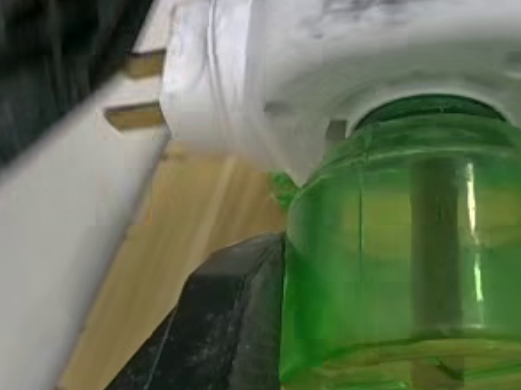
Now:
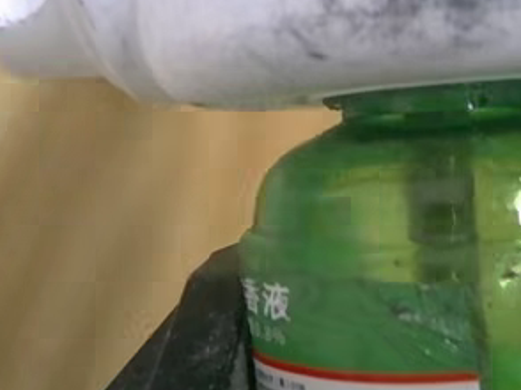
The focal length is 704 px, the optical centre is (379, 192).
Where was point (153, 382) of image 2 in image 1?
on the gripper
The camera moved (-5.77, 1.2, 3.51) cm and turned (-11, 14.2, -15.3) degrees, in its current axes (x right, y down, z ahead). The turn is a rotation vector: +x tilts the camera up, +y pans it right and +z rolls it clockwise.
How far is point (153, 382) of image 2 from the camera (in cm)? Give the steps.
Match in image 1: it moves with the camera, so can't triangulate
Depth: about 6.4 cm
